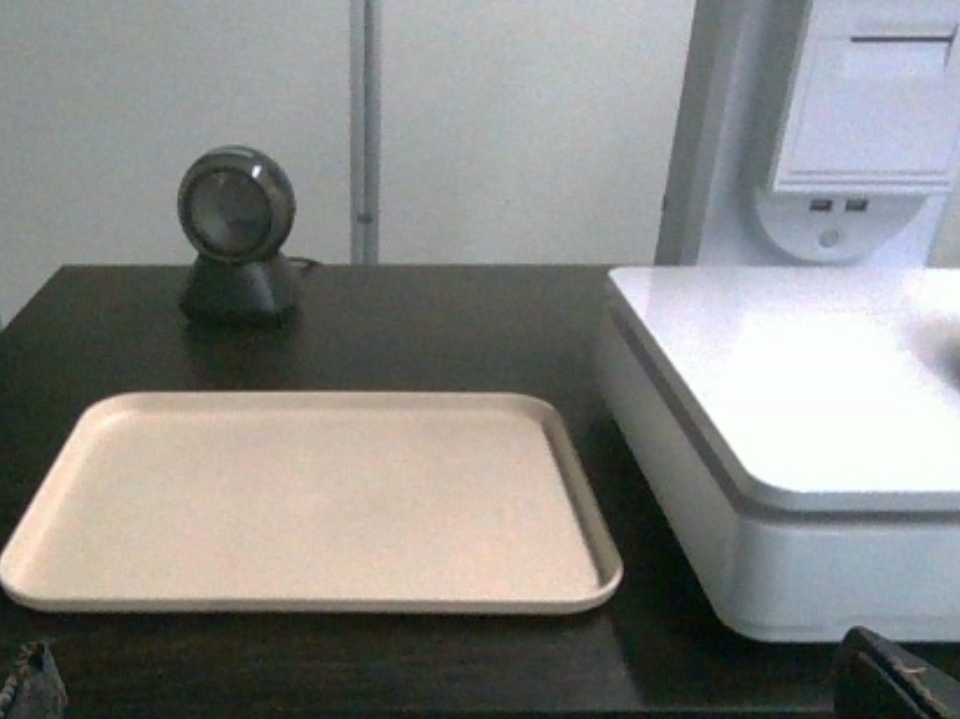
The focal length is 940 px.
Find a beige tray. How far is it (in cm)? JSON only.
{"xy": [360, 503], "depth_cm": 51.9}
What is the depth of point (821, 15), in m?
0.566
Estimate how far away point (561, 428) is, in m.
0.574
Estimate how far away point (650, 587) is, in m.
0.448
